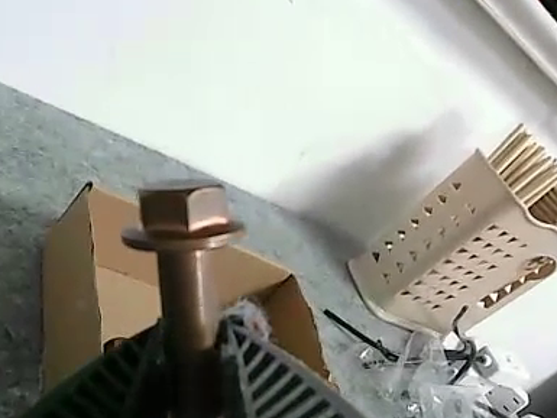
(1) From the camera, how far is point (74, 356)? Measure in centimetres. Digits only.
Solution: 26.4
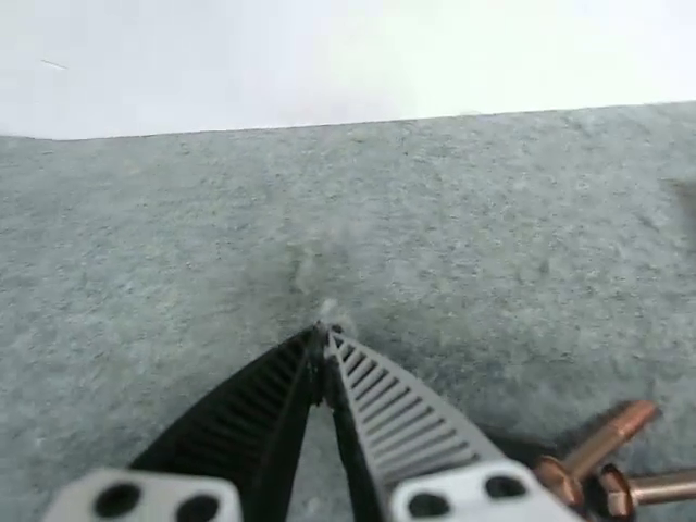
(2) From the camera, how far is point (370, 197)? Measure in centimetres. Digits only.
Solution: 36.2
